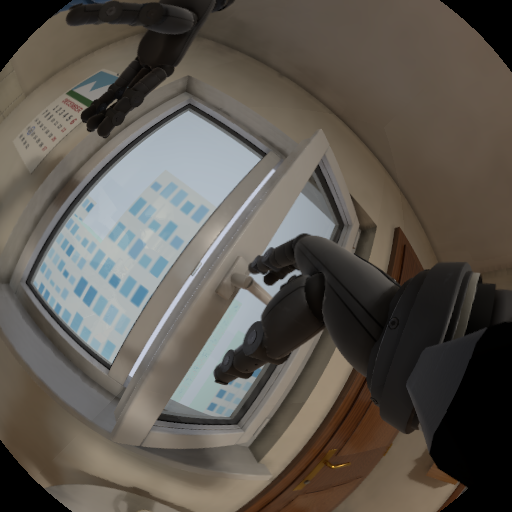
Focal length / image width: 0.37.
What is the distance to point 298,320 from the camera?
0.083m

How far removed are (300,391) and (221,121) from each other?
963mm

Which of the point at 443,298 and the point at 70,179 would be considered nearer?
the point at 443,298

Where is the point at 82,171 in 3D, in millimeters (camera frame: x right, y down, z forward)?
(-518, -252, 357)

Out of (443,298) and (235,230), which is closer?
(443,298)

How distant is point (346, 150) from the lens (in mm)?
662

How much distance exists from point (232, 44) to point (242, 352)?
1260 mm

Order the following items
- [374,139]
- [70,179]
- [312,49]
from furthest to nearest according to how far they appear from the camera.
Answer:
[374,139], [312,49], [70,179]

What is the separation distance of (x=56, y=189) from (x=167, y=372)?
580 mm

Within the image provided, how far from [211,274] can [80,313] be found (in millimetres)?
17400

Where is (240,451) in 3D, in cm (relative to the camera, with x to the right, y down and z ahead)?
(-4.8, 60.8, 36.4)

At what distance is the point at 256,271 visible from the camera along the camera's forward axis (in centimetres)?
20.2

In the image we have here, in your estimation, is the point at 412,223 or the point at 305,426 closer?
the point at 305,426

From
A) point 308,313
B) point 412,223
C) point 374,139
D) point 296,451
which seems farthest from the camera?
point 412,223

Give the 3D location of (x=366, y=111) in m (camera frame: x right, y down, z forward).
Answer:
(0.520, -0.680, 0.602)

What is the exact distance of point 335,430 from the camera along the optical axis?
0.400 meters

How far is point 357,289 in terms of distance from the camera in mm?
63

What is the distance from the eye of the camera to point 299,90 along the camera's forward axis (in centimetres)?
64.9

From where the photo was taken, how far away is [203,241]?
0.474m

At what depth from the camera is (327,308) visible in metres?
0.072

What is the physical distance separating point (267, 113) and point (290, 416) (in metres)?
0.974

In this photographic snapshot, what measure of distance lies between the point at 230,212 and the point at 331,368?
54.2cm

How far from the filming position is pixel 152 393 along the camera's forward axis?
21.2 centimetres
